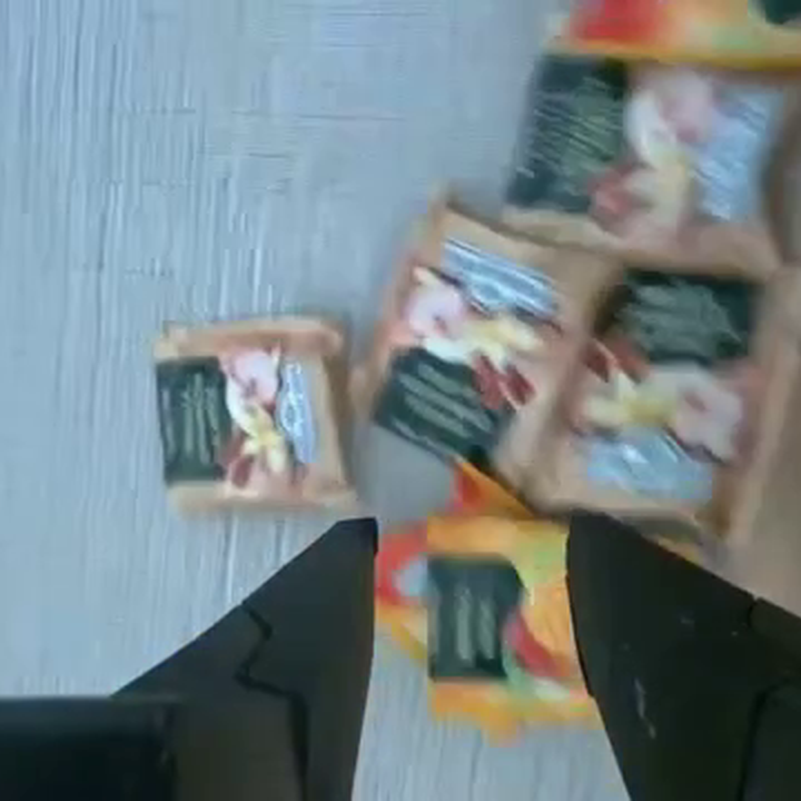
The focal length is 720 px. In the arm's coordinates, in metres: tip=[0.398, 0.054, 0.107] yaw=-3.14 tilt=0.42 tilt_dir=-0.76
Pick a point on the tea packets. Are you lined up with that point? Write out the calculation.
Tea packets: at (463, 368)
Where the gripper would land: (543, 452)
Gap right in the picture ≈ -0.024 m
Gap up in the picture ≈ 0.024 m
Picture right, in the arm's axes = (cos(yaw), sin(yaw)) = (cos(-3.14), sin(-3.14)) = (-1.000, -0.002)
Picture up, in the arm's axes = (-sin(yaw), cos(yaw)) = (0.002, -1.000)
Move = gap right · picture right + gap up · picture up = -0.024 · (-1.000, -0.002) + 0.024 · (0.002, -1.000) = (0.024, -0.024) m
New position = tip + move = (0.398, 0.054) + (0.024, -0.024) = (0.422, 0.030) m
Length of the move = √(0.024² + (-0.024)²) = 0.034 m
Lined up (within 0.02 m)? 0.034 ≥ 0.02, so no
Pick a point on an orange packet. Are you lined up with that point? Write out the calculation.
Orange packet: at (479, 619)
Where the gripper would land: (543, 452)
Gap right in the picture ≈ -0.017 m
Gap up in the picture ≈ -0.048 m
Picture right, in the arm's axes = (cos(yaw), sin(yaw)) = (cos(-3.14), sin(-3.14)) = (-1.000, -0.002)
Picture up, in the arm's axes = (-sin(yaw), cos(yaw)) = (0.002, -1.000)
Move = gap right · picture right + gap up · picture up = -0.017 · (-1.000, -0.002) + (-0.048) · (0.002, -1.000) = (0.017, 0.048) m
New position = tip + move = (0.398, 0.054) + (0.017, 0.048) = (0.415, 0.102) m
Length of the move = √(0.017² + 0.048²) = 0.051 m
Lined up (within 0.02 m)? 0.051 ≥ 0.02, so no
